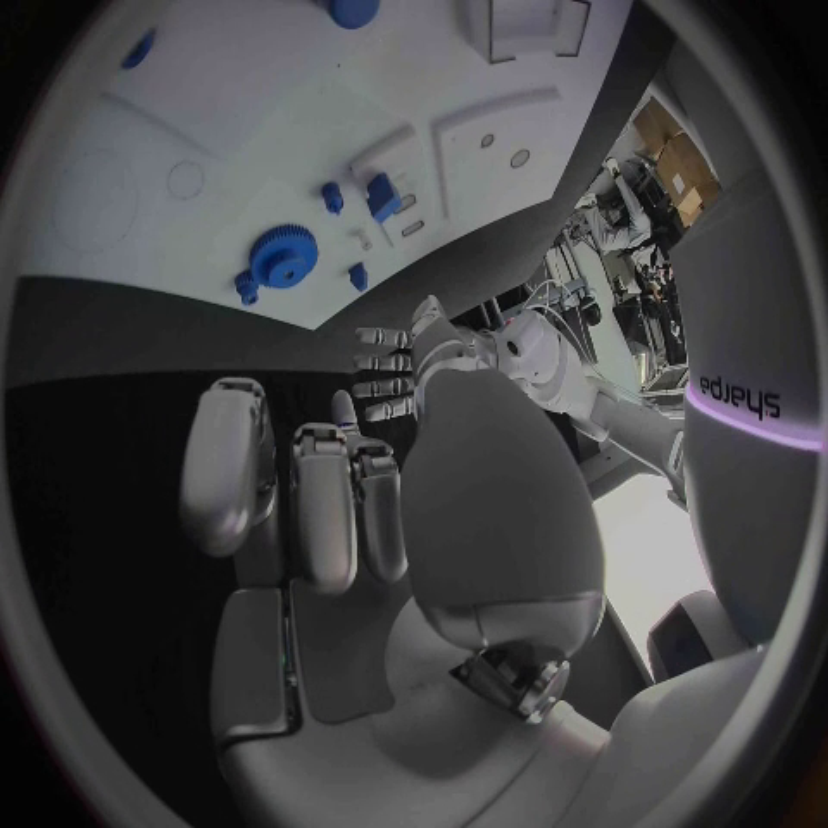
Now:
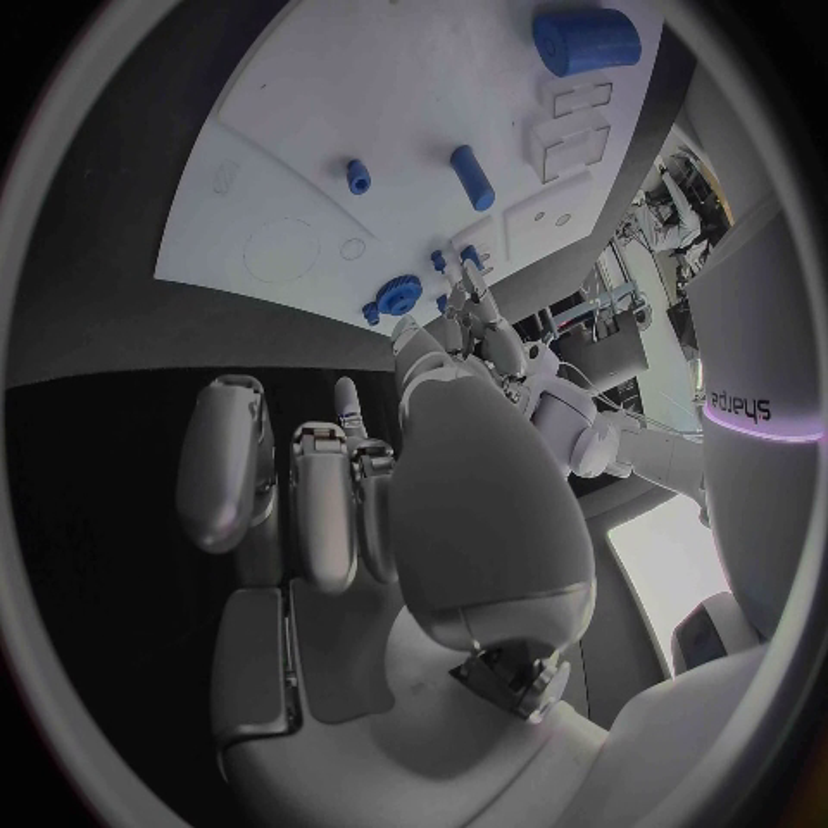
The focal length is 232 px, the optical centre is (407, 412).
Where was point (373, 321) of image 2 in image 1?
[249, 298]
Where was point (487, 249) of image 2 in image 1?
[410, 186]
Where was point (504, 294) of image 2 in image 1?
[444, 270]
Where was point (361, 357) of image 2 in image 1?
[264, 354]
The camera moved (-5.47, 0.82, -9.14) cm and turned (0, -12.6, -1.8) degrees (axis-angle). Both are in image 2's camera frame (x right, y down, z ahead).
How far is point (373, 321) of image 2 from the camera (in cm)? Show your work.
Match in image 1: (249, 298)
Lens distortion: too large to triangulate
Depth ≈ 28.6 cm
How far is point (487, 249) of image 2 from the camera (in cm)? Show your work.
Match in image 1: (410, 186)
Lens distortion: too large to triangulate
Depth ≈ 24.4 cm
